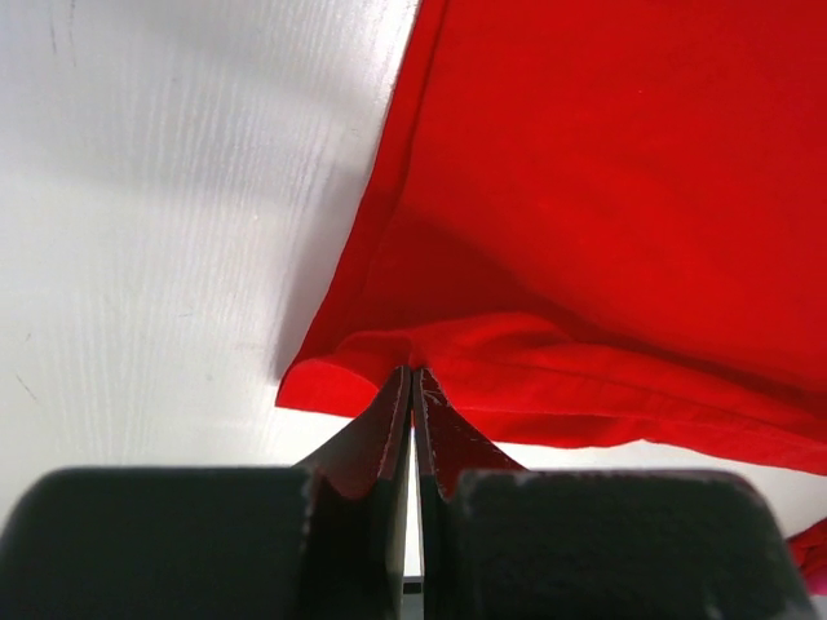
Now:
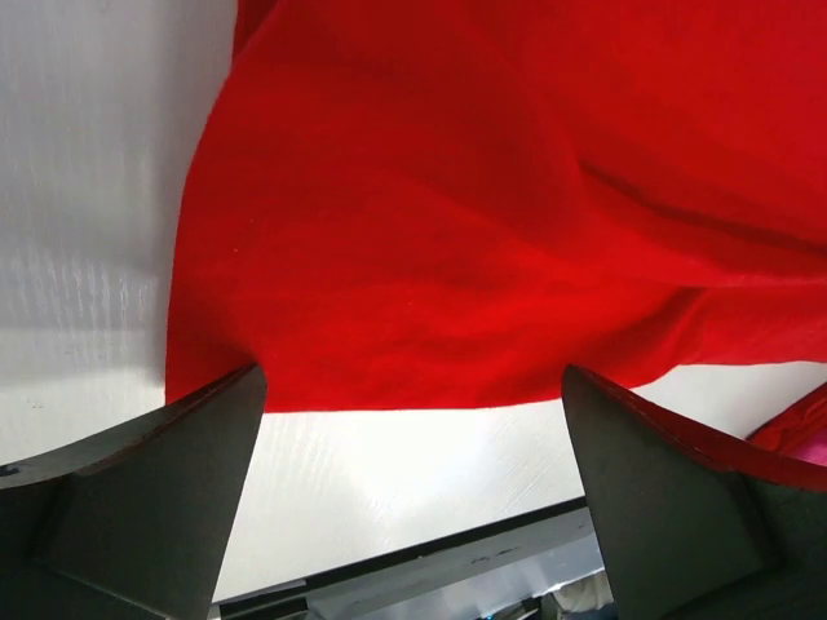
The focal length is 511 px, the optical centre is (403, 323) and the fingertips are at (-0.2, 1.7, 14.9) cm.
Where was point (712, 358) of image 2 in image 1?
[675, 441]
